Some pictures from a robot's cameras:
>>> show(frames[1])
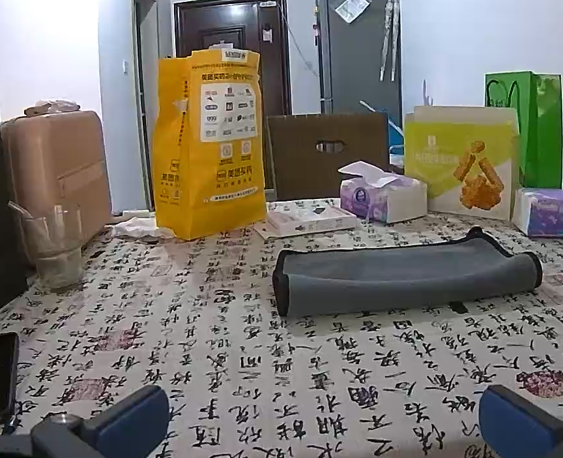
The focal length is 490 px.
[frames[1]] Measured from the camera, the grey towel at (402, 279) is 53.1 cm away.
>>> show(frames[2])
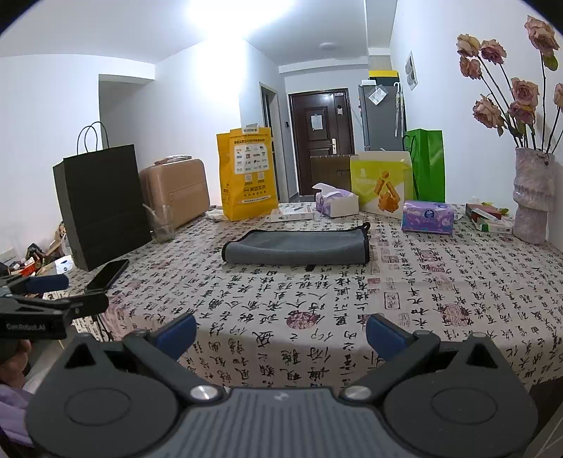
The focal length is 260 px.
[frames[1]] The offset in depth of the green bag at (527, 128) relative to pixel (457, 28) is -134.2 cm.
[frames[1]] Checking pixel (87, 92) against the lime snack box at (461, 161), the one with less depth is the lime snack box at (461, 161).
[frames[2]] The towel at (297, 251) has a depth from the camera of 49.8 cm.
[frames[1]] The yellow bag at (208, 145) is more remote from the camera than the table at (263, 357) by 36.0 cm.
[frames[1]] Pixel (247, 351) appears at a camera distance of 42.5 cm.
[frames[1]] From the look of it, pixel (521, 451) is 10.1 cm from the camera.
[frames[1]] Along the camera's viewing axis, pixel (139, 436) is 11.7 cm out.
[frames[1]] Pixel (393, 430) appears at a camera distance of 29.9 cm.
